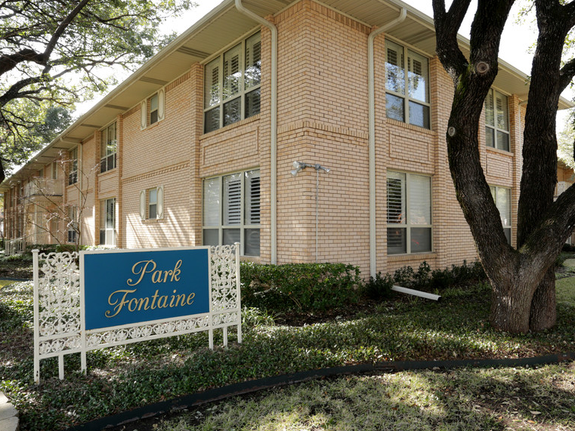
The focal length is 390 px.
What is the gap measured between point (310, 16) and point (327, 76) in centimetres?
115

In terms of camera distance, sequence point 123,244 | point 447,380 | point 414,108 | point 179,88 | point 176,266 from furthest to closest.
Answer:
point 123,244, point 179,88, point 414,108, point 176,266, point 447,380

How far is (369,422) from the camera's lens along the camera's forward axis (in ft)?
10.7

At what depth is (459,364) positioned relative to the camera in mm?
4486

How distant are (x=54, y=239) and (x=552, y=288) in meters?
25.7

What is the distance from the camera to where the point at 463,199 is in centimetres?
546

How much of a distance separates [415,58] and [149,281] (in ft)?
27.8

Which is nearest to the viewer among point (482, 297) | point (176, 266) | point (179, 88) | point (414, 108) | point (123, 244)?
point (176, 266)

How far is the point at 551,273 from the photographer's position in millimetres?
5426

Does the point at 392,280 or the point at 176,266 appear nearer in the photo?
the point at 176,266

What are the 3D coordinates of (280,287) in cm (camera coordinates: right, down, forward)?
(-9, 128, 686)

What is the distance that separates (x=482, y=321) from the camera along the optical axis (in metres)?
5.75

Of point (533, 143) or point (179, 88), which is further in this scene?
point (179, 88)

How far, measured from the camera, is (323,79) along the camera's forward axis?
781 centimetres

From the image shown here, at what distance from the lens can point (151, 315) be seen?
15.3ft

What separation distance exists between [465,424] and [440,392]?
0.63 metres

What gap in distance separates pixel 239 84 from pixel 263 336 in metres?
6.46

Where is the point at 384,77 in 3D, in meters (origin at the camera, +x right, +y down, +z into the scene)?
(2.29, -3.21, 8.85)

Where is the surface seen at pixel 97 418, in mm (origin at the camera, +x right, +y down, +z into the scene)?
(-1637, 1783, 3574)

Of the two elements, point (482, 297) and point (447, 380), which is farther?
point (482, 297)

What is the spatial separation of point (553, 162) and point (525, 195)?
0.63 m

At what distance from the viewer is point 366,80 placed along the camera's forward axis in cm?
857

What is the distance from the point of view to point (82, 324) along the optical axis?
4.31 m
